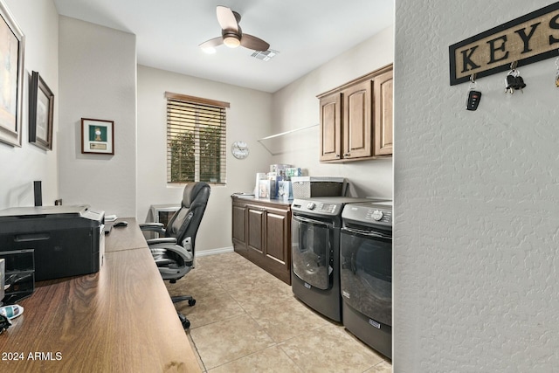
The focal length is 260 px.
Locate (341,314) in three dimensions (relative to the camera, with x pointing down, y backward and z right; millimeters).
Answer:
(1035, -2125, 507)

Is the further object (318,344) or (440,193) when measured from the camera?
(318,344)

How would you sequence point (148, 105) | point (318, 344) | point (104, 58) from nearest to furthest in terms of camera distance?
point (318, 344) → point (104, 58) → point (148, 105)

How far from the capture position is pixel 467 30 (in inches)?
35.4

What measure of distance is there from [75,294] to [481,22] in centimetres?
161

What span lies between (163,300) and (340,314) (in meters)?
1.71

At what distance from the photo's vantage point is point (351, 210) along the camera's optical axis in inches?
77.2

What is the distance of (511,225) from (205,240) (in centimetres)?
379

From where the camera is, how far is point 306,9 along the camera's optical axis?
240cm

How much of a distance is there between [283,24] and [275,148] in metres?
2.14

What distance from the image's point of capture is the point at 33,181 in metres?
1.72

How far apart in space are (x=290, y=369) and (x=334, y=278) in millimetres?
741

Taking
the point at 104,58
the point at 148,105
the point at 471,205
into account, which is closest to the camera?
the point at 471,205

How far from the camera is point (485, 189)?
870 mm

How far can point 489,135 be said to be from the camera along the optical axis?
2.83 feet

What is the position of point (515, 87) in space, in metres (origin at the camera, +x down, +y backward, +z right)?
(-0.30, -0.80, 0.72)

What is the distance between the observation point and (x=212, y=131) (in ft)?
13.5

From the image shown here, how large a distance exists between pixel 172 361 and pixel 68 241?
2.60ft

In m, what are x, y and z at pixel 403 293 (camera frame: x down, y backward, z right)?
(0.46, -1.13, 0.53)

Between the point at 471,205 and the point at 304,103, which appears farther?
the point at 304,103

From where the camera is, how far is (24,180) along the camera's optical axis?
1.56 metres

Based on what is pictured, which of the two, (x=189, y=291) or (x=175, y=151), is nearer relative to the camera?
(x=189, y=291)

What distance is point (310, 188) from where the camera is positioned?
2.80m
